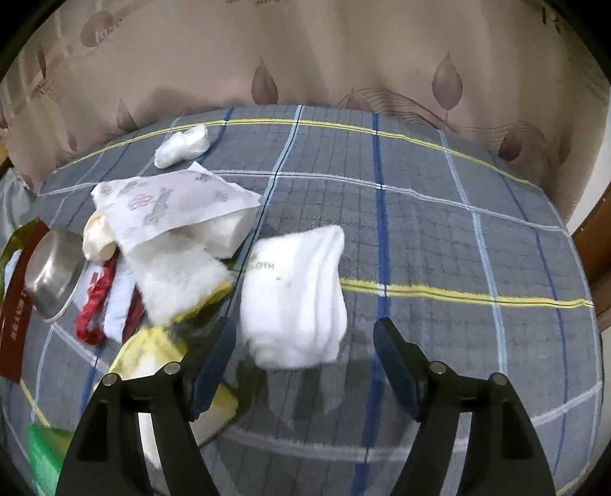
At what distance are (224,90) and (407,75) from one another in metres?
0.27

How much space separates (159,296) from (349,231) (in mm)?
141

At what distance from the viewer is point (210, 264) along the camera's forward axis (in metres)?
0.13

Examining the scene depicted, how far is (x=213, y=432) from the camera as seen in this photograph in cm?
9.7

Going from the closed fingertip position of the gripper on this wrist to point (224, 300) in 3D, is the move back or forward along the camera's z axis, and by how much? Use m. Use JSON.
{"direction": "forward", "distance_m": 0.024}

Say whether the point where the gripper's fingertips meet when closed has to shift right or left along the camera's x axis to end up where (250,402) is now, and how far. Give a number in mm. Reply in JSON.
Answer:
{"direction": "left", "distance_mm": 32}

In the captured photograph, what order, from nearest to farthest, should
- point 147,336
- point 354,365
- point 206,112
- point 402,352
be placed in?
point 402,352, point 147,336, point 354,365, point 206,112

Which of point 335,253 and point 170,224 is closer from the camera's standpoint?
point 170,224

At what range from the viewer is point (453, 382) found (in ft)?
0.20

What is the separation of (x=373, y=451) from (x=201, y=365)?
10.8 centimetres

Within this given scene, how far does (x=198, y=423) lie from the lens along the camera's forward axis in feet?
0.30

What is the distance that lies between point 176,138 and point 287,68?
0.17m

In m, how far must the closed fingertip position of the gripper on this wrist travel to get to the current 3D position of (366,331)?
0.04

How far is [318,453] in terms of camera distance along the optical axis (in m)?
0.10

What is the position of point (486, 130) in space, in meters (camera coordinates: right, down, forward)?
(0.291, -0.206, 0.248)

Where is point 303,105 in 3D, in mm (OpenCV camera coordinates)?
(-1, -214, 279)

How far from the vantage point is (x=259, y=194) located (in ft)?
0.63

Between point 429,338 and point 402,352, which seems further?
point 429,338

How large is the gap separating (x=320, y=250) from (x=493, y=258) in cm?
16.8

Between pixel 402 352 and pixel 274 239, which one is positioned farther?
pixel 274 239

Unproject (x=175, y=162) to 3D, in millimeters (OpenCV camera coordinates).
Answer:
(-159, -119, 242)

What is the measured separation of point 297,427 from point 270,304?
7.3 cm

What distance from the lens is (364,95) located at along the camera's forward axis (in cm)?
26.8

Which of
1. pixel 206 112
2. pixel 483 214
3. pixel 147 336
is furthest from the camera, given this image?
pixel 206 112

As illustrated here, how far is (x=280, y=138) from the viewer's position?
0.855 feet

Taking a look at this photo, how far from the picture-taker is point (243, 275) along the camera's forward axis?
0.538 ft

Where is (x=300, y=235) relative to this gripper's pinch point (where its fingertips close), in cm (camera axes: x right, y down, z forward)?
(-0.3, -5.1, 1.2)
